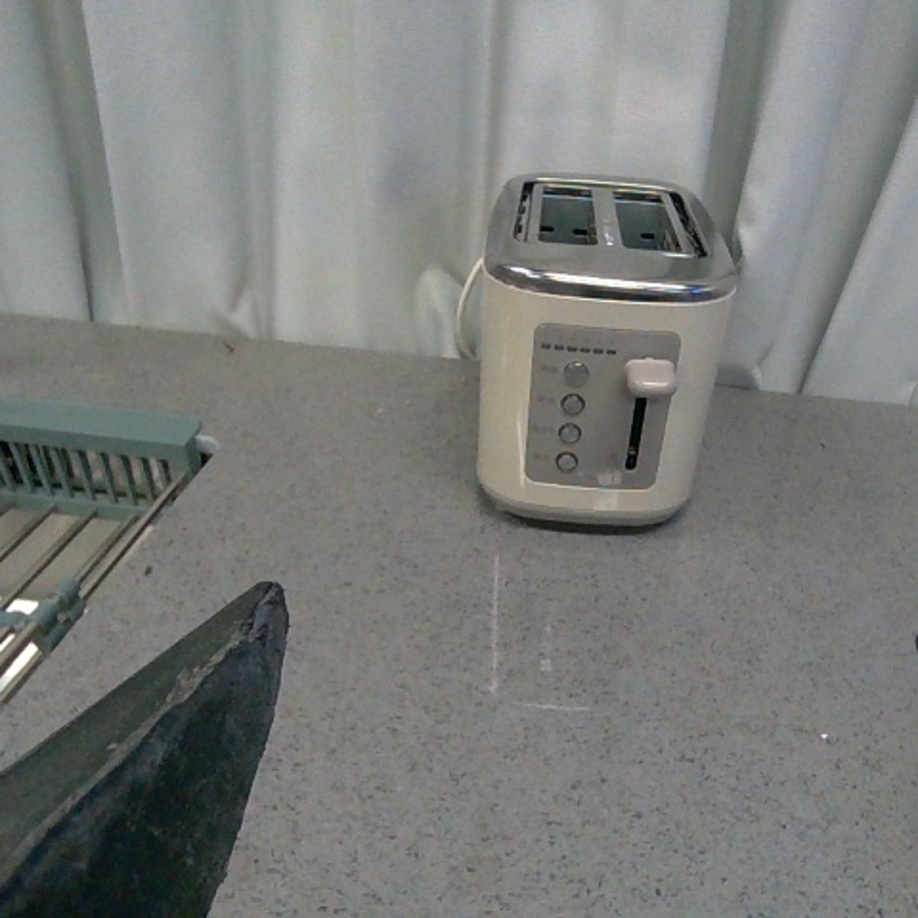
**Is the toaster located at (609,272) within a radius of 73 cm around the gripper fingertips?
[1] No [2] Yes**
[2]

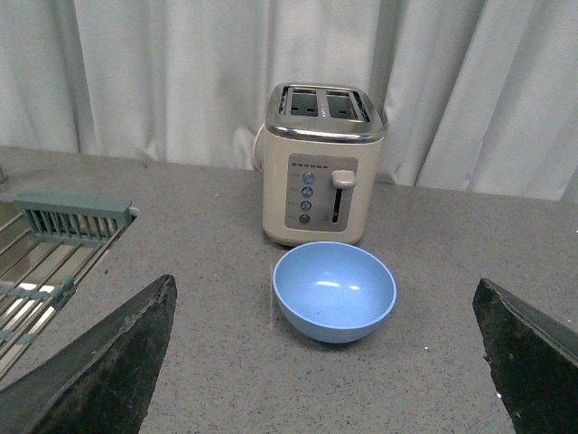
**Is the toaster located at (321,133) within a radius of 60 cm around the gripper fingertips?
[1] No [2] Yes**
[2]

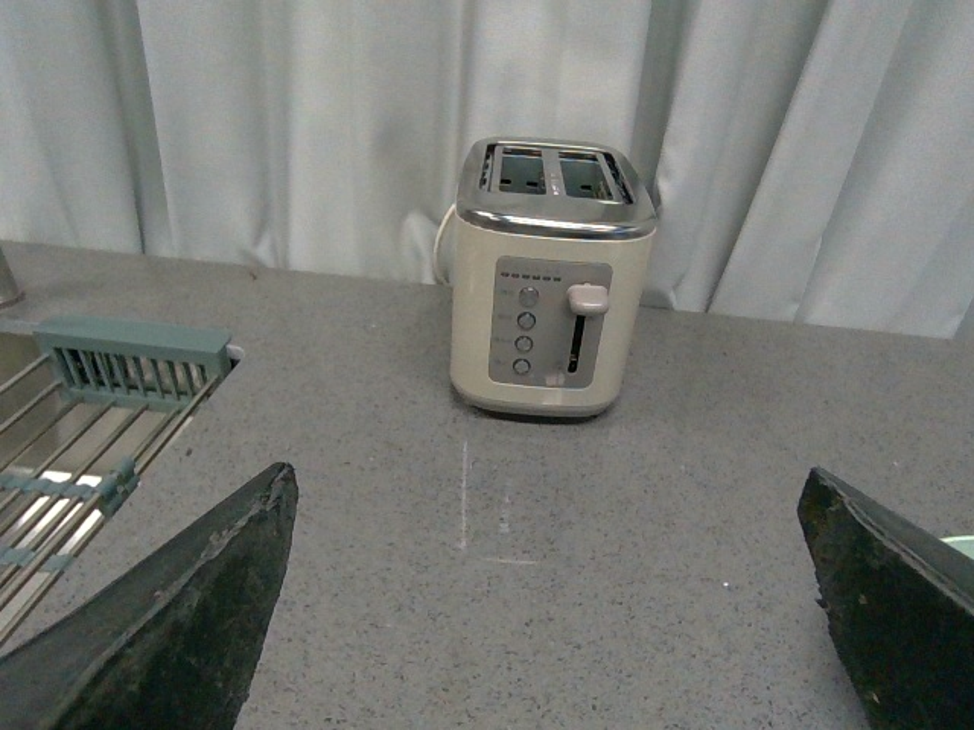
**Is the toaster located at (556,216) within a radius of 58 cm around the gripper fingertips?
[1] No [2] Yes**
[2]

